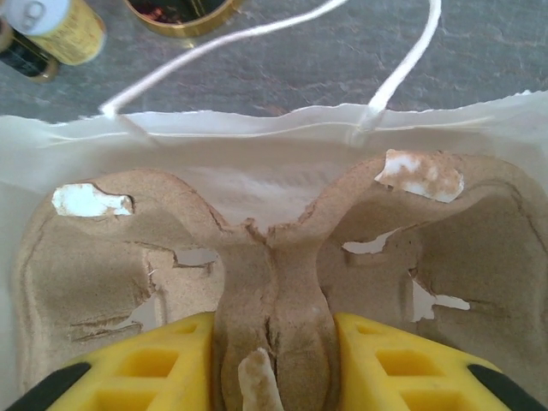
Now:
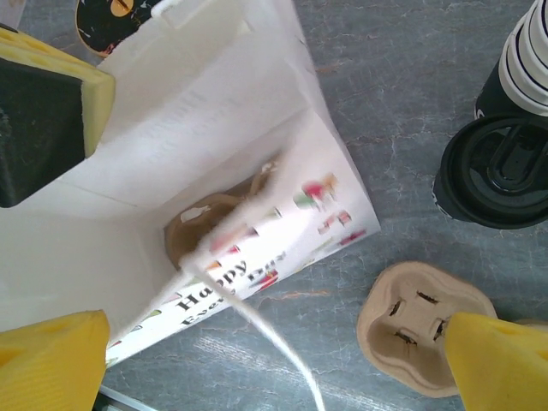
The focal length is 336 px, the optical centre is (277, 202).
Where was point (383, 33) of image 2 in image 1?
[470, 88]
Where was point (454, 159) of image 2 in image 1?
out of view
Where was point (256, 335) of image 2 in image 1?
hidden
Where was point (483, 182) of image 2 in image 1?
out of view
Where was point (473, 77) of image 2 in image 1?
out of view
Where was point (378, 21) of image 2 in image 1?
[468, 73]
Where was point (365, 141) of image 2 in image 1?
hidden
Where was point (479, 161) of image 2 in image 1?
out of view
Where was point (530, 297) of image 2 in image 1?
out of view
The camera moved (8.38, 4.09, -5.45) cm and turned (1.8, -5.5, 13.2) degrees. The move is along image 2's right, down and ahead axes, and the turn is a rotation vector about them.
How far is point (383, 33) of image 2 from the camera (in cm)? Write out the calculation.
Match in image 1: (470, 88)
Lens distortion: small
Without the rotation = (470, 88) rotated by (-1.8, 5.5, -13.2) degrees = (480, 47)
Parallax in x = 480 - 383 = 97 px
Pixels from centre = 480 - 277 = 203 px
Depth = (focal length * move right - pixels from centre * move ahead) / parallax = (336 * 8.38 - 203 * (-5.45)) / 97 = (2815.68 - (-1106.35)) / 97 = 3922.03 / 97 = 40.4 cm
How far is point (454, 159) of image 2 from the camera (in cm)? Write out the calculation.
Match in image 1: out of view, so can't triangulate
Estimated depth ~ 25.6 cm
